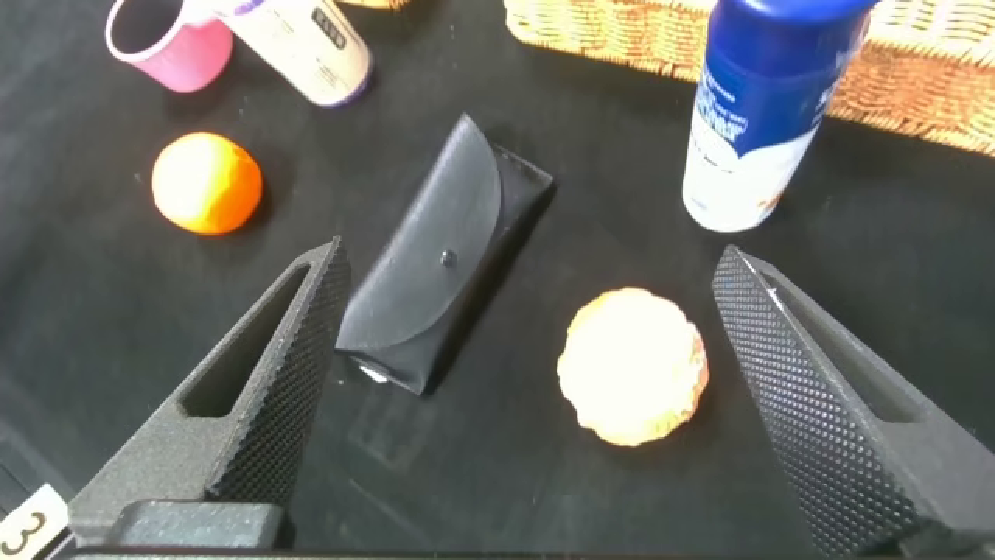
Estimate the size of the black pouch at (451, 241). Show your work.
Actual size ≈ 17.1 cm
Edge pixels: (370, 372), (507, 152)
Apparent size = √((507 - 370)² + (372 - 152)²) = 259 px
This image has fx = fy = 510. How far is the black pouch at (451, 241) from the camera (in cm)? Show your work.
Depth = focal length × actual size / apparent size = 510 × 17.1 / 259 = 33.7 cm
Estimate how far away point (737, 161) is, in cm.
21.1
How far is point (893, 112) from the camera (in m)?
0.259
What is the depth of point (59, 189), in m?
0.480
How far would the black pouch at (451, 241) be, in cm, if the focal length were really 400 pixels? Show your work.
Depth = focal length × actual size / apparent size = 400 × 17.1 / 259 = 26.4 cm
